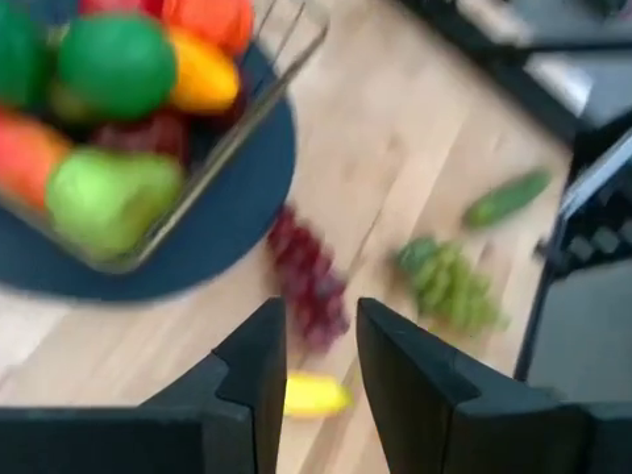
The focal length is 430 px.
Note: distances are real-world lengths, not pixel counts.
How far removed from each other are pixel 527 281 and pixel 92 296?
0.50 m

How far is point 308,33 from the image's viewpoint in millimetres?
528

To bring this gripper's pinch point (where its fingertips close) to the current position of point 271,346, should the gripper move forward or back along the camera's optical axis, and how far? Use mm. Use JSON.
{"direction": "back", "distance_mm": 35}

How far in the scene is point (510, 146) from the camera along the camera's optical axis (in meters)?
0.63

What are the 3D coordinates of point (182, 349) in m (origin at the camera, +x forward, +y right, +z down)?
(0.350, -0.112, 0.095)

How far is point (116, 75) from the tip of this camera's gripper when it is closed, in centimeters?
22.4

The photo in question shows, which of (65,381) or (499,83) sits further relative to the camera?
(499,83)

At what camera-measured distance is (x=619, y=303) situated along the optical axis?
1.98m

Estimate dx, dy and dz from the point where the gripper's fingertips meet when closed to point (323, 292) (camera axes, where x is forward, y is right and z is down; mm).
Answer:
(255, 4, 27)

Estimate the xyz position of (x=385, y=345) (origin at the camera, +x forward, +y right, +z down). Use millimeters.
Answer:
(84, 13, 21)

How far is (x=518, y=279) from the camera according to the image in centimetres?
55.1

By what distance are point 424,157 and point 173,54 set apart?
35.7 centimetres

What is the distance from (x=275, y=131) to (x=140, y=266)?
20.4 centimetres

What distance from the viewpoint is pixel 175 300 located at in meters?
0.36

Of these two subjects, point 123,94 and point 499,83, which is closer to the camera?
point 123,94

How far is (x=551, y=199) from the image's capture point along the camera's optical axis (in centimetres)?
63.1

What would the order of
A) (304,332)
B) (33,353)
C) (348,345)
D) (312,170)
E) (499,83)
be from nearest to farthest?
(33,353), (304,332), (348,345), (312,170), (499,83)

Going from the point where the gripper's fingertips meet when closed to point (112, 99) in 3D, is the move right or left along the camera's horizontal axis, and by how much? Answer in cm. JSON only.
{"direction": "left", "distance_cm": 13.2}

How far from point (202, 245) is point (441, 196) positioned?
0.31m

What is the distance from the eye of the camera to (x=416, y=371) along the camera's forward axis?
7.0 centimetres

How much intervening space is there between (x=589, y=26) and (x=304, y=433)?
319.5 centimetres

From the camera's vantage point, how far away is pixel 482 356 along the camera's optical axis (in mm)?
488

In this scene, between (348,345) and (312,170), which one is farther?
(312,170)

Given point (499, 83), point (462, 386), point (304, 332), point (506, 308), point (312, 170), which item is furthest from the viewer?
point (499, 83)

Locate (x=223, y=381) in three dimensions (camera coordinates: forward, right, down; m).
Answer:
(0.062, -0.014, 0.021)

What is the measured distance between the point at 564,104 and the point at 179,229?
0.63 metres

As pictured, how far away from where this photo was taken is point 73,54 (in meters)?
0.25
